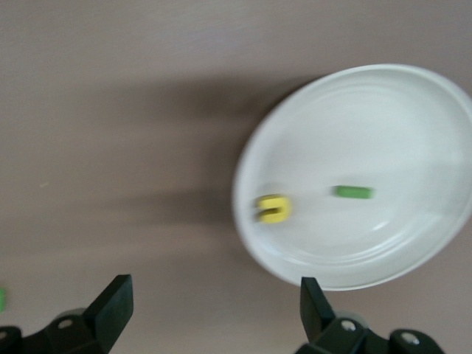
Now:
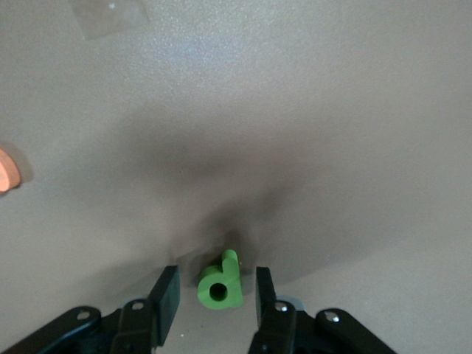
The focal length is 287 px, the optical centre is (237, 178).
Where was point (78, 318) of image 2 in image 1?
on the gripper
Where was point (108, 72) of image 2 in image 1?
out of view
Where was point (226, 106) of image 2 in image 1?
[5, 229]
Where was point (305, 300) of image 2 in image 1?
[39, 323]
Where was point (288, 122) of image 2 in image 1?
[38, 245]
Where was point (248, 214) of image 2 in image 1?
[11, 276]
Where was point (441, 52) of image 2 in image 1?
[121, 243]
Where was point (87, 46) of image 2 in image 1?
out of view
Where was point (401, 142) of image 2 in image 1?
[98, 271]
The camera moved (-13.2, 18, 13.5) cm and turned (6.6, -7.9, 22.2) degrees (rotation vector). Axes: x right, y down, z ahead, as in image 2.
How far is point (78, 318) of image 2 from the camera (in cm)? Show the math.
Same point in image 1: it moves with the camera, so can't triangulate
Depth ≈ 10.4 cm
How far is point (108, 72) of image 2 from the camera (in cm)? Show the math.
Same point in image 1: out of view, so can't triangulate
Depth ≈ 13.0 cm
